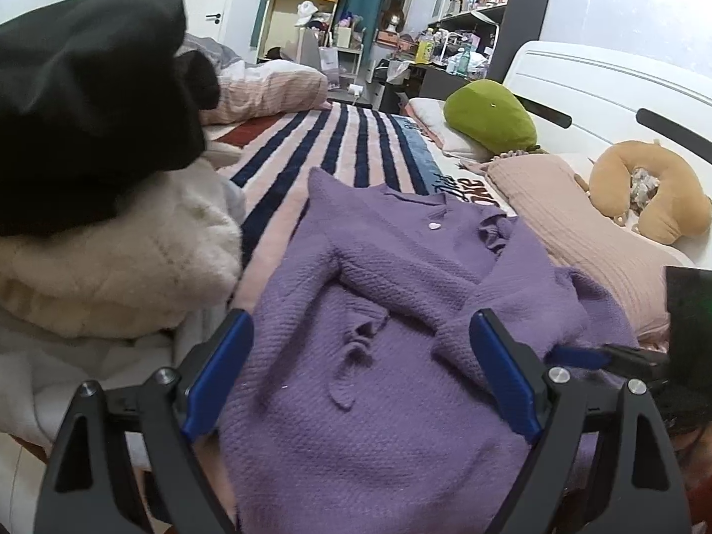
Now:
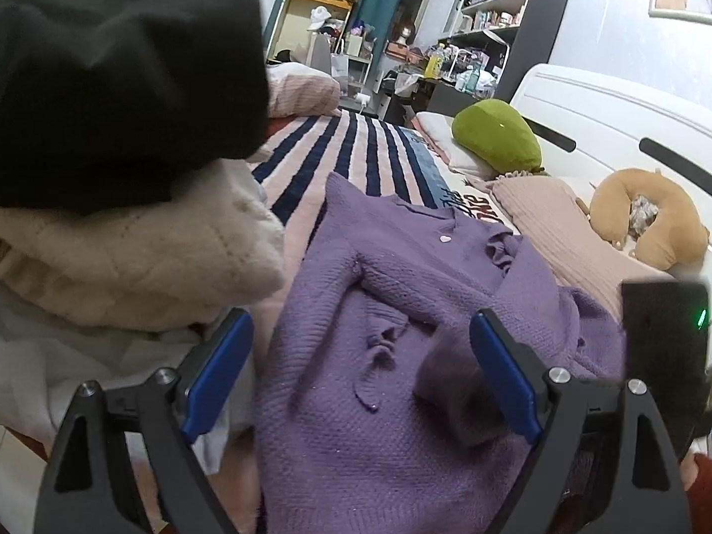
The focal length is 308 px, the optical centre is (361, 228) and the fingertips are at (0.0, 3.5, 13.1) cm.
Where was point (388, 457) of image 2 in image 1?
[360, 456]
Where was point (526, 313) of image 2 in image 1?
[518, 298]
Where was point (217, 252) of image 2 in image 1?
[158, 261]
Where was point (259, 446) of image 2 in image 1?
[223, 445]
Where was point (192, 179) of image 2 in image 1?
[136, 193]
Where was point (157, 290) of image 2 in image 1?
[113, 300]
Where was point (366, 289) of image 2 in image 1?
[345, 283]
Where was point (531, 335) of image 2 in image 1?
[523, 322]
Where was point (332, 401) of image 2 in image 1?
[303, 400]
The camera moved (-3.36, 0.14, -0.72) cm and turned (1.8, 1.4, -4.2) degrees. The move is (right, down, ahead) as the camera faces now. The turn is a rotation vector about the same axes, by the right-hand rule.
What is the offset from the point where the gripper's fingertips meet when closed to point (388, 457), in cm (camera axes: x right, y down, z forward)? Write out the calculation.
Match in image 1: (360, 456)
Lens distortion: too large to triangulate
Depth: about 16.3 cm
Right of the camera: about 1.8 cm
Down from the camera: about 15.3 cm
From the fingertips = (right, down, depth) - fingertips = (1.8, 15.3, 16.3) - (0.0, 3.5, 13.1) = (1.8, 11.8, 3.2) cm
Between the fingers? no
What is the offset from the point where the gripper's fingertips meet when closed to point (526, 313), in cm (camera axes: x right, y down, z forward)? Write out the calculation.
Match in image 1: (518, 298)
Lens distortion: too large to triangulate
Depth: about 30.0 cm
Right of the camera: about 18.4 cm
Down from the camera: about 9.5 cm
From the fingertips = (right, down, depth) - fingertips = (18.4, 9.5, 30.0) - (0.0, 3.5, 13.1) = (18.4, 6.0, 16.9) cm
Between the fingers? no
